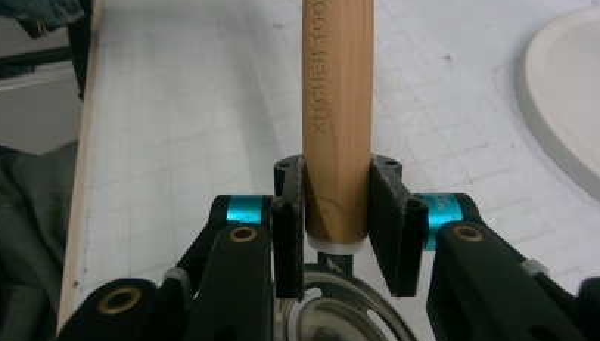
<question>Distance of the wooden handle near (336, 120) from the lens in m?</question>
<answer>0.084m.</answer>
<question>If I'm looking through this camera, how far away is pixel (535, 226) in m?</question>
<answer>0.166m.</answer>
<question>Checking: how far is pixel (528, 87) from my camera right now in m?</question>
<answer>0.206m.</answer>
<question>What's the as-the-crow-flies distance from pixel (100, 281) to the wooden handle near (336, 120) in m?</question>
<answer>0.149m.</answer>
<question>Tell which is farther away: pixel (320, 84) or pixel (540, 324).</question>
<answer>Pixel (320, 84).</answer>
